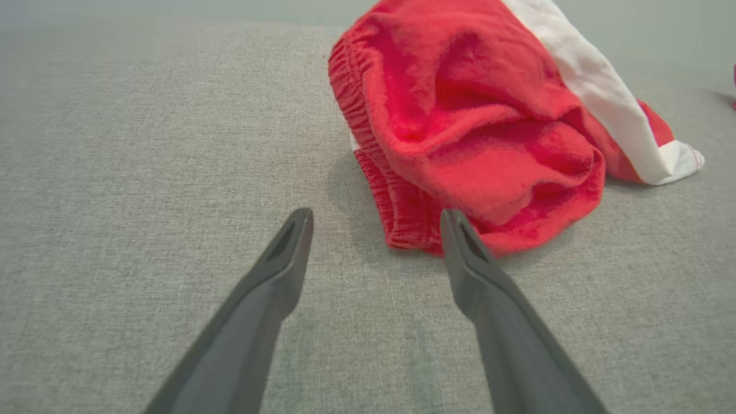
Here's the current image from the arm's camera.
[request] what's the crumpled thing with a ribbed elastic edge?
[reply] a piece of clothing, likely shorts or pants
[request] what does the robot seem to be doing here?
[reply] It looks like it's reaching to grasp a piece of clothing, maybe to fold or move it.
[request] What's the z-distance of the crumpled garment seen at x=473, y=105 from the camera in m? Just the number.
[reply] 0.134
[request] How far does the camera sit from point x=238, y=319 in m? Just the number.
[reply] 0.070
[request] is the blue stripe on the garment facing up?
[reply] no blue stripe, it's white
